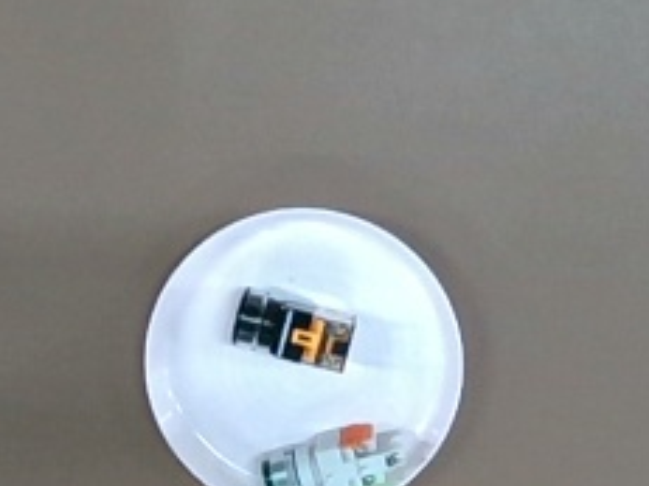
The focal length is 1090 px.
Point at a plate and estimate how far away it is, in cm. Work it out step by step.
Location: (231, 403)
Edge pixels: (144, 363), (462, 363)
Apparent span = 462 − 144 = 318 px
Real span ≈ 18.5 cm
Depth = focal length × real span / apparent span = 1090 × 18.5 / 318 = 63.4 cm
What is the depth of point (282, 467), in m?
0.636
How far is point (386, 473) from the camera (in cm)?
63.1
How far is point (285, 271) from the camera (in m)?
0.634
